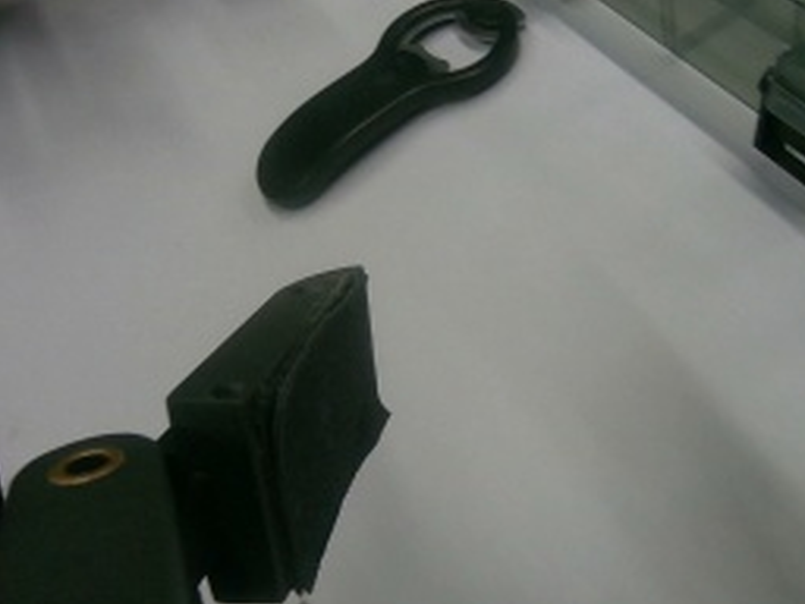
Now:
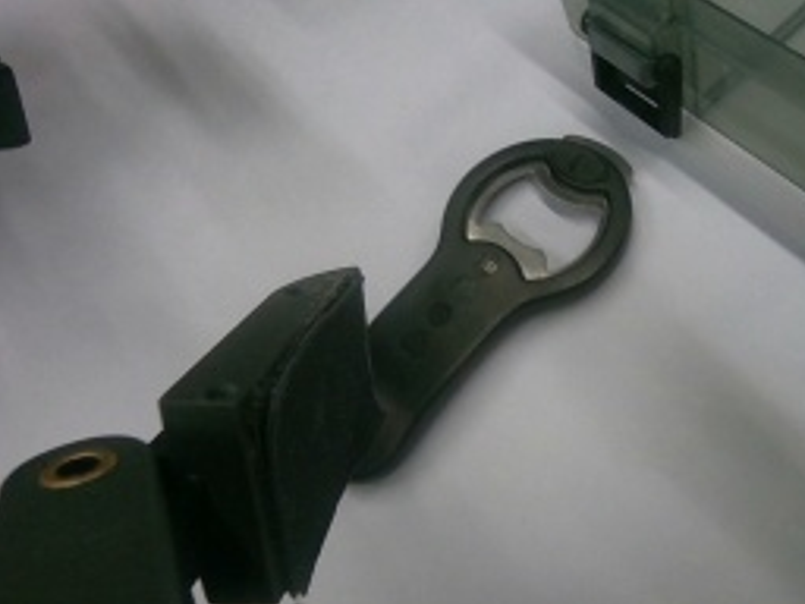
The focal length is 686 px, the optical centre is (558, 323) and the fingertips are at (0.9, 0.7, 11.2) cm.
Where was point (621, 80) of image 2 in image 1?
out of view
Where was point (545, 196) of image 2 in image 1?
[460, 34]
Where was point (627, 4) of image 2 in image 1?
out of view
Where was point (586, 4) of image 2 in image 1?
out of view
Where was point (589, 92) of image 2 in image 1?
out of view
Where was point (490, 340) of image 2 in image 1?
[402, 120]
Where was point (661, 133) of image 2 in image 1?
out of view
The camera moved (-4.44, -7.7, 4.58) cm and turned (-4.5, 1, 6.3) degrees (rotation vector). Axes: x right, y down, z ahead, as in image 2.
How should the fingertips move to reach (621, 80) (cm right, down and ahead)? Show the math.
In image 1: out of view, so can't triangulate
Depth by eye: about 16.5 cm
Right of the camera = (x - centre x) * depth / focal length = (621 - 558) * 16.5 / 686 = 1.5 cm
Down from the camera = (y - centre y) * depth / focal length = (80 - 323) * 16.5 / 686 = -5.8 cm
Offset = (right, down, depth) - fingertips = (1.5, -5.8, 16.5) - (0.9, 0.7, 11.2) = (0.6, -6.5, 5.3) cm
Is that point where the fingertips would close? no
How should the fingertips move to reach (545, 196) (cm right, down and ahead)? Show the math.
In image 1: (460, 34)
Lens distortion: small
Without the rotation = (460, 34) rotated by (4.5, -1, -6.3) degrees = (408, -19)
Disparity in y = -19 - 196 = -215 px
Pixels from centre = -19 - 323 = -342 px
Depth = (focal length * move down - pixels from centre * move ahead) / disparity = (686 * (-7.7) - (-342) * 4.58) / (-215) = (-5282.2 - (-1566.36)) / (-215) = -3715.84 / (-215) = 17.3 cm
Right of the camera = (x - centre x) * depth / focal length = (545 - 558) * 17.3 / 686 = -0.3 cm
Down from the camera = (y - centre y) * depth / focal length = (196 - 323) * 17.3 / 686 = -3.2 cm
Offset = (right, down, depth) - fingertips = (-0.3, -3.2, 17.3) - (0.9, 0.7, 11.2) = (-1.2, -3.9, 6.1) cm
Is that point where the fingertips would close? no
